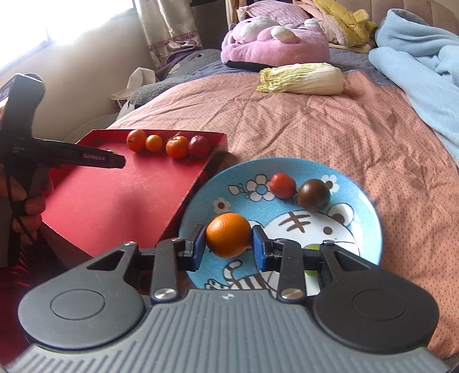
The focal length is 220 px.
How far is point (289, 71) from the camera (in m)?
0.44
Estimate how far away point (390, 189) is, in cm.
21.1
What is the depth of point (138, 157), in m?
0.35
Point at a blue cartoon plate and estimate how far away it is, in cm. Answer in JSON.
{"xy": [358, 200], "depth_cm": 20.6}
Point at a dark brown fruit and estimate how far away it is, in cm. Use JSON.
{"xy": [313, 195], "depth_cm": 21.6}
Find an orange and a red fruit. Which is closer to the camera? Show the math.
Orange: pixel (228, 238), depth ≈ 12.3 cm
Red fruit: pixel (283, 185), depth ≈ 23.9 cm
Depths: 12.3 < 23.9
Closer to the camera: orange
